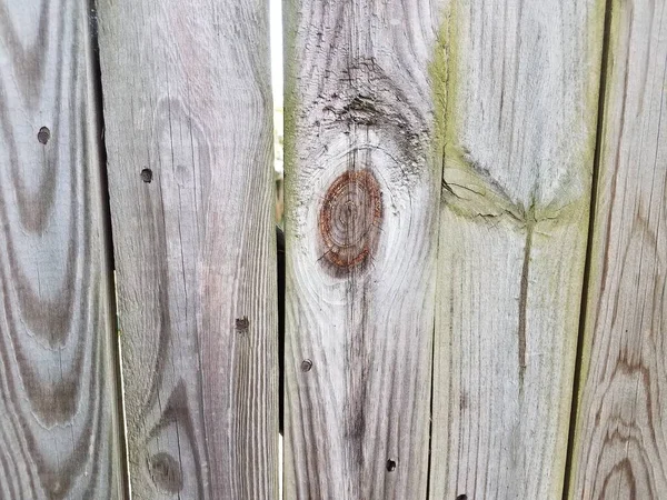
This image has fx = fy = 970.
Give me the depth of the surface at (78, 246). Give it in millimetres.
823

Give the depth of the vertical crack @ (525, 296) relative to the camera. Give it in millimetres.
896

distance from camera to the reddish brown knot @ (351, 219) in millimetres?
853

How far is the surface at (165, 289) from me, looking through this camera in millimetres?
845

